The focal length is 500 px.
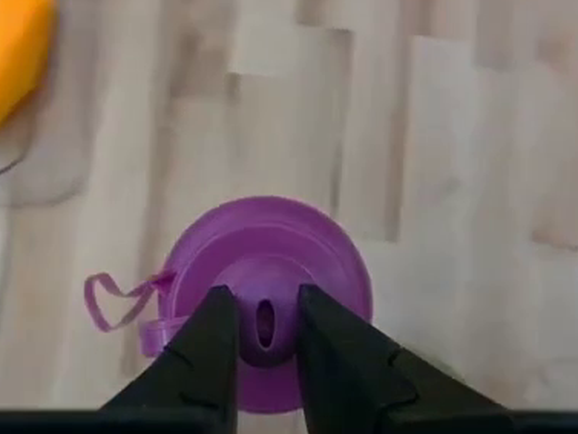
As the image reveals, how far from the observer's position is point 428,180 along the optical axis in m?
0.360

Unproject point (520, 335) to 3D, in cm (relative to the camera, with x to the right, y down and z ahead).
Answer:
(14.9, 7.7, 34.6)

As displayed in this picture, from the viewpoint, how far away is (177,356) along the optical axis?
2.76 inches

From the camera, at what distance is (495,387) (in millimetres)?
338

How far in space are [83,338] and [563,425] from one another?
1.092 ft

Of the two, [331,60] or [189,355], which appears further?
[331,60]

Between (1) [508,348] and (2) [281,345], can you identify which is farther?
(1) [508,348]

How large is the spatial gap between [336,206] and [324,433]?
0.893 ft

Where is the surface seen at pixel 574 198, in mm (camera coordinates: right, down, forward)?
(192, -13, 365)

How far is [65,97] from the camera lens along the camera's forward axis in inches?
13.80

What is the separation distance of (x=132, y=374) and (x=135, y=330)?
0.029m

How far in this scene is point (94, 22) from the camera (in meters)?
0.363

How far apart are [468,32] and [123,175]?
272 millimetres

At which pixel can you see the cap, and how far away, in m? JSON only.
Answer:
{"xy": [264, 302], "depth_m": 0.105}

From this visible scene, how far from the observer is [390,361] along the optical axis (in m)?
0.073

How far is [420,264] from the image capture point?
34.9 centimetres

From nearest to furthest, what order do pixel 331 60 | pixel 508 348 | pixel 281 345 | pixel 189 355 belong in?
pixel 189 355, pixel 281 345, pixel 508 348, pixel 331 60

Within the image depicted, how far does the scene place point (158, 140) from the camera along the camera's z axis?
13.80 inches
